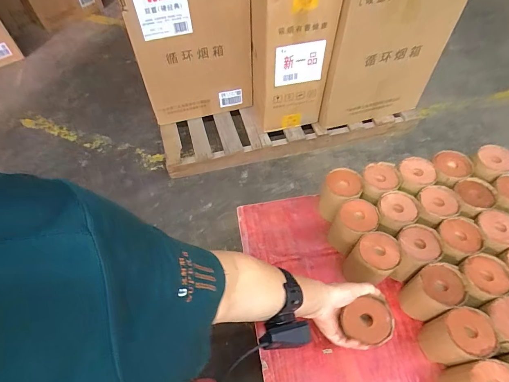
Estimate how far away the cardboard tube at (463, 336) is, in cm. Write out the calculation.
Edges: (420, 346), (494, 327)
Actual size ~ 13.9 cm
Apparent size = sqrt((494 - 420)**2 + (346 - 327)**2) = 76 px
Focal length ~ 310 px
Depth = focal length * actual size / apparent size = 310 * 13.9 / 76 = 56.7 cm
